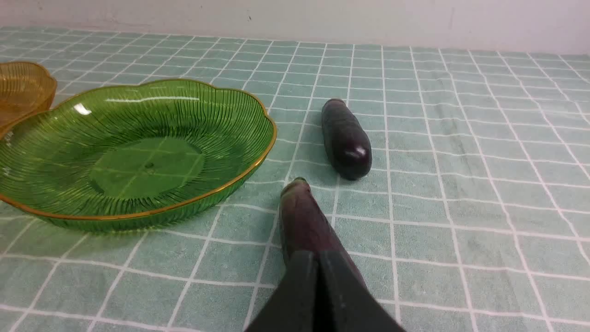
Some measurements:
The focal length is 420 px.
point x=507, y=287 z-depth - 29.9 cm.
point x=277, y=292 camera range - 9.2 cm.
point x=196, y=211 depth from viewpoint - 33.5 cm.
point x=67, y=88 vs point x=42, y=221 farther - Point x=67, y=88.
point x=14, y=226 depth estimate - 34.1 cm.
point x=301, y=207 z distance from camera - 31.1 cm.
